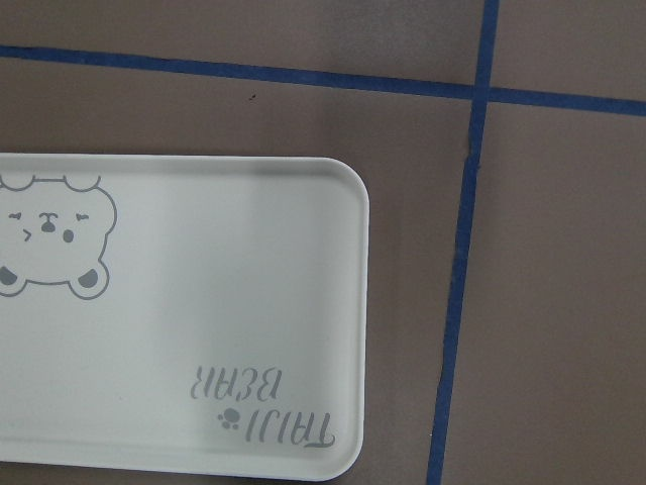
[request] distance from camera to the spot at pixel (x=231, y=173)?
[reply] around 33.2 centimeters
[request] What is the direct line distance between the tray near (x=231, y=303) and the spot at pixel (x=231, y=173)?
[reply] around 9.3 centimeters
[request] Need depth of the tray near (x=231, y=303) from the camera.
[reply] around 33.3 centimeters
